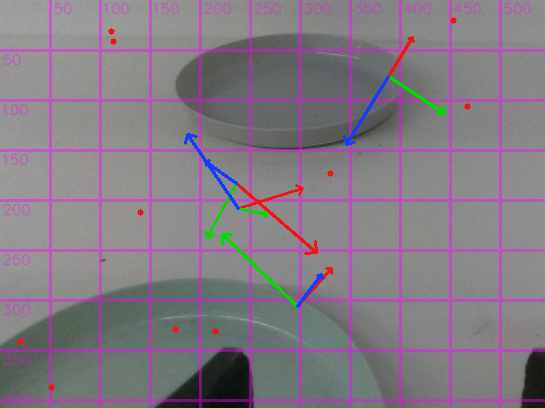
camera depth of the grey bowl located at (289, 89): 51.7 cm
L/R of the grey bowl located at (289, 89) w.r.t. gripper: Left
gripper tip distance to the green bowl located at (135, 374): 18.8 cm
